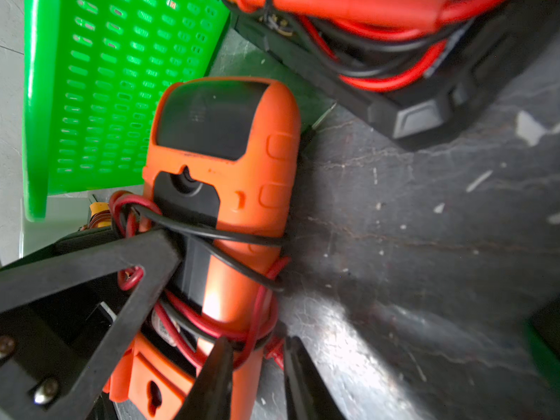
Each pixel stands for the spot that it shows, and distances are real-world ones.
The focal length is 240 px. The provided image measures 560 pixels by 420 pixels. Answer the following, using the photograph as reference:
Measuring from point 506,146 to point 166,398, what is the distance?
0.157m

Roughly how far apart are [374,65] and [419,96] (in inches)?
0.56

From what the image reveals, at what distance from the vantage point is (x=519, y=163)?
0.243ft

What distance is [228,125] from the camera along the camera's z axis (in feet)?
0.296

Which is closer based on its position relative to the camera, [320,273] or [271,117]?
[271,117]

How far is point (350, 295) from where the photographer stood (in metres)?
0.106

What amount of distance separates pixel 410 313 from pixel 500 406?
0.030 meters

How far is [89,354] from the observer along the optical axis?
0.097 metres

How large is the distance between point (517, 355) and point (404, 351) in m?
0.030

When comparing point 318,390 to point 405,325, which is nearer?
point 318,390

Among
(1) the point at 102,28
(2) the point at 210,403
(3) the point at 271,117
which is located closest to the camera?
(2) the point at 210,403

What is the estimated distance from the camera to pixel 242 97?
0.089m

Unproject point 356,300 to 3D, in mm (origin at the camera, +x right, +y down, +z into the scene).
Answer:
(32, 36, 104)

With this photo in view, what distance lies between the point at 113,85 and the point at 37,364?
0.134m

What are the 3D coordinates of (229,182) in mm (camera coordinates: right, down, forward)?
(-20, -10, 89)

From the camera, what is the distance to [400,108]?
0.067m

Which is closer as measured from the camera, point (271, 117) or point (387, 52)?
point (387, 52)

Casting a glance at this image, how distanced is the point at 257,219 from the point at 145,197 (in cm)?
6.2

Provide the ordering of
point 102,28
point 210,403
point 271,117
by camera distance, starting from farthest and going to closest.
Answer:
point 102,28 → point 271,117 → point 210,403

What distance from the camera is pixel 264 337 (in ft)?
0.339

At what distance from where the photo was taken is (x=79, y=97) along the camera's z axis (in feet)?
0.406

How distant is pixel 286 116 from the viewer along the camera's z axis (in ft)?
0.290

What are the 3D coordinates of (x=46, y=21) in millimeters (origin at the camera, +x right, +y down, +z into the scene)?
(-96, -72, 89)
